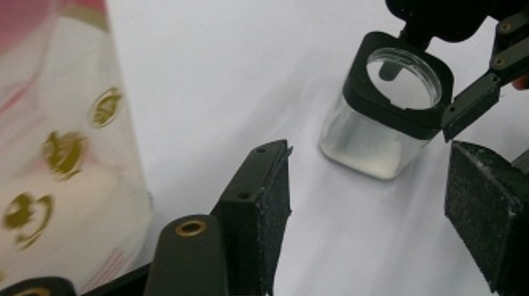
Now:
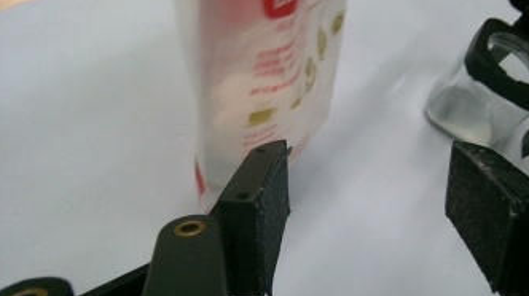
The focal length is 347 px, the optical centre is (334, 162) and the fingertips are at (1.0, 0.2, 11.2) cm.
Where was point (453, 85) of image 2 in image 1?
[339, 117]
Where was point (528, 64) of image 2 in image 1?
[422, 79]
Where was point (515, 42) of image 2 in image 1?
[404, 55]
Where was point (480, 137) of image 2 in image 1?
[385, 168]
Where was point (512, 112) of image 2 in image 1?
[407, 142]
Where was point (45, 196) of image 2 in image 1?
out of view
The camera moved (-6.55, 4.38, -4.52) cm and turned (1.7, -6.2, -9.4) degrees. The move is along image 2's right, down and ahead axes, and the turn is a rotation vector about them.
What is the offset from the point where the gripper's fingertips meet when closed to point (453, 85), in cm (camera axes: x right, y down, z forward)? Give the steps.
Same point in image 1: (339, 117)
Lens distortion: small
Corrected for the turn = (339, 117) rotated by (-1.7, 6.2, 9.4) degrees = (383, 132)
Disparity in x = 383 - 453 = -70 px
Pixels from centre = 383 - 334 = 49 px
Depth = (focal length * move right - pixels from centre * move ahead) / disparity = (347 * (-6.55) - 49 * (-4.52)) / (-70) = (-2272.85 - (-221.48)) / (-70) = -2051.37 / (-70) = 29.3 cm
Right of the camera = (x - centre x) * depth / focal length = (453 - 334) * 29.3 / 347 = 10.0 cm
Down from the camera = (y - centre y) * depth / focal length = (85 - 162) * 29.3 / 347 = -6.5 cm
From the fingertips = (right, down, depth) - fingertips = (10.0, -6.5, 29.3) - (1.0, 0.2, 11.2) = (9.0, -6.7, 18.1) cm
Between the fingers? no
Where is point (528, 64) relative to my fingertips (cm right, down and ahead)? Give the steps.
Same point in image 1: (422, 79)
Lens distortion: small
Corrected for the turn = (422, 79) rotated by (-1.7, 6.2, 9.4) degrees = (475, 106)
Disparity in x = 475 - 528 = -53 px
Pixels from centre = 475 - 334 = 141 px
Depth = (focal length * move right - pixels from centre * move ahead) / disparity = (347 * (-6.55) - 141 * (-4.52)) / (-53) = (-2272.85 - (-637.32)) / (-53) = -1635.53 / (-53) = 30.9 cm
Right of the camera = (x - centre x) * depth / focal length = (528 - 334) * 30.9 / 347 = 17.3 cm
Down from the camera = (y - centre y) * depth / focal length = (64 - 162) * 30.9 / 347 = -8.7 cm
From the fingertips = (right, down, depth) - fingertips = (17.3, -8.7, 30.9) - (1.0, 0.2, 11.2) = (16.3, -8.9, 19.7) cm
Between the fingers? no
